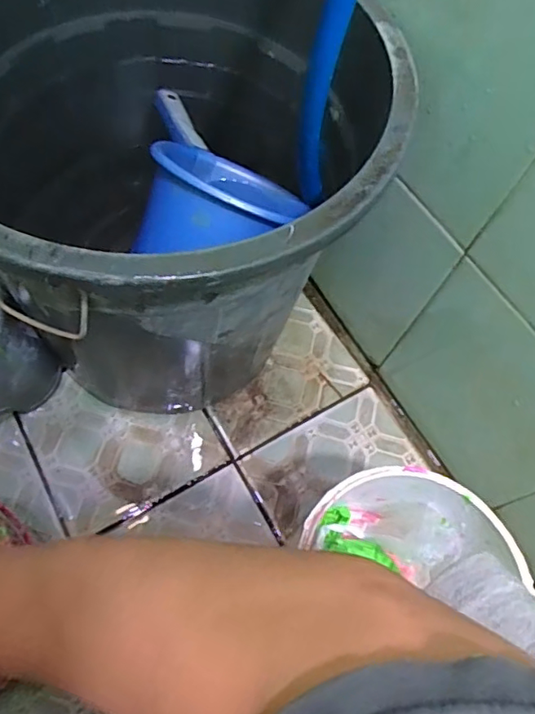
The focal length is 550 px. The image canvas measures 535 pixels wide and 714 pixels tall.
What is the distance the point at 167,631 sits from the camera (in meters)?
0.202

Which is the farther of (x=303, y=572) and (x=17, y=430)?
(x=17, y=430)

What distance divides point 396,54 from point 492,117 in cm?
8.6

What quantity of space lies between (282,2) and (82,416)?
494 mm

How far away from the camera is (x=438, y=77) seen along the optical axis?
0.440 metres

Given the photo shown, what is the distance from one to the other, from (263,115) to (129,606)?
528mm

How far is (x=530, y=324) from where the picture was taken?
47.1 cm

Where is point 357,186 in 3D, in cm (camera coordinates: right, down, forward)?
(5.7, -10.9, 35.8)

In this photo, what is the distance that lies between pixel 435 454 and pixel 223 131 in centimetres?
45.6

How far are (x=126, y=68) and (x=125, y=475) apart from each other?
457 mm

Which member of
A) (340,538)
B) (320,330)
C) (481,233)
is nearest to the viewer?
(481,233)

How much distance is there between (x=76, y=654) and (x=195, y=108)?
0.575 meters

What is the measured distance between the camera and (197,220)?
40.3cm

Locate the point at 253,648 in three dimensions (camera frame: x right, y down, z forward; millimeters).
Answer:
(-5, 96, 186)

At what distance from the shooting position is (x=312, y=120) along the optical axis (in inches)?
15.58

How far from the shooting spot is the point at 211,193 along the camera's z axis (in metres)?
0.393

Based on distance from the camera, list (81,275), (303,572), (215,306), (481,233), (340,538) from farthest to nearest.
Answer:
(340,538) > (481,233) > (215,306) > (81,275) > (303,572)

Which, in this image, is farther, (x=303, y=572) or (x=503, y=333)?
(x=503, y=333)

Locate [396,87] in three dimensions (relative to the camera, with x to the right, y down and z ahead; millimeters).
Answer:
(92, -195, 405)

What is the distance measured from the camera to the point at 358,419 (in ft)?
2.280

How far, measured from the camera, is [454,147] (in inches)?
17.97

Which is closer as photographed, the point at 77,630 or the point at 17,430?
the point at 77,630

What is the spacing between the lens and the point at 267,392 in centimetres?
69.6
